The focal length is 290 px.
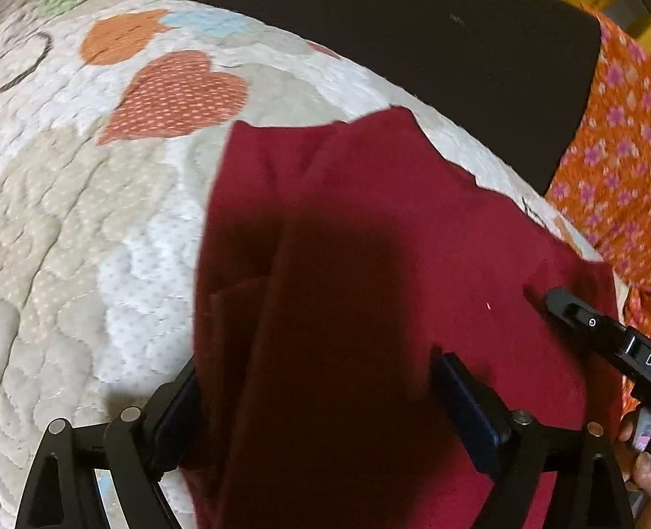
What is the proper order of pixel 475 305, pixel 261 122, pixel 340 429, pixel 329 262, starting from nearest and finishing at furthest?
pixel 340 429
pixel 329 262
pixel 475 305
pixel 261 122

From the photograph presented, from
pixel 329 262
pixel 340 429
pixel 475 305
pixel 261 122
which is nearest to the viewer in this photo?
pixel 340 429

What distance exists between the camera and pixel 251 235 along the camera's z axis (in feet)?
0.38

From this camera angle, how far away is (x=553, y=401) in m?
0.13

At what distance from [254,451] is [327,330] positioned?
5.0 centimetres

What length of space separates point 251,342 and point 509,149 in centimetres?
38.0

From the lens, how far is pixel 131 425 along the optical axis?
5.9cm

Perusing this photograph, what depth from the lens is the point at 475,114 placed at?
0.941ft

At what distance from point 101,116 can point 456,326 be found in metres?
0.22

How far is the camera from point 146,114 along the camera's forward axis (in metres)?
0.13

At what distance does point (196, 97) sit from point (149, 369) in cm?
15.0

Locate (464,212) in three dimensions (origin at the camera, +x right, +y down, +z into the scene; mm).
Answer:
(76, -29, 148)

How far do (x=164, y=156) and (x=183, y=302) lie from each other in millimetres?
76

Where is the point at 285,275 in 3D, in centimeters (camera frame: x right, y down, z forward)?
(-1.5, 0.4, 10.6)

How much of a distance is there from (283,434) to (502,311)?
0.426ft

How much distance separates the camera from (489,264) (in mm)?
147

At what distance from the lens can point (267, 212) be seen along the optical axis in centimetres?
12.1

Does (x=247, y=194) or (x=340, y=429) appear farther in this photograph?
(x=247, y=194)

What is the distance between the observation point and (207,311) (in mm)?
98

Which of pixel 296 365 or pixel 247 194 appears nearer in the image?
pixel 296 365

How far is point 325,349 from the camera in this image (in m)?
0.10

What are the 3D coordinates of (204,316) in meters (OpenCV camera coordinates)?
(-0.043, 0.018, 0.098)
